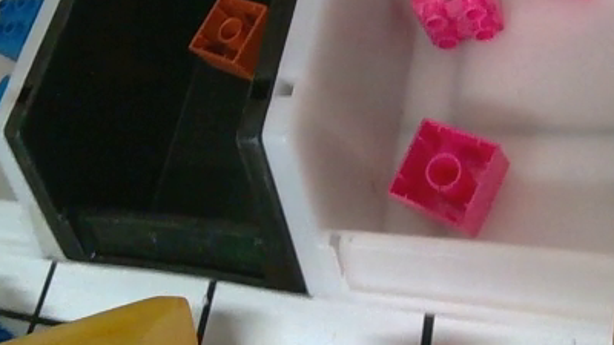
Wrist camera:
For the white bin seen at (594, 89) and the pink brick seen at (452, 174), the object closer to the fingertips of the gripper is the pink brick.
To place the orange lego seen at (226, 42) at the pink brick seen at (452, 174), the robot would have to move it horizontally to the right in the image.
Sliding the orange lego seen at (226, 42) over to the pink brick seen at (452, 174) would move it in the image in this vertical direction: down.
